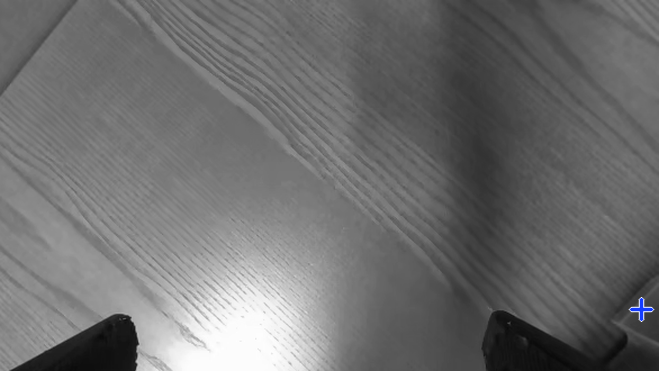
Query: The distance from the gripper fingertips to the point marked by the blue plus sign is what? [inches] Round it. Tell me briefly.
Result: 15 inches, roughly.
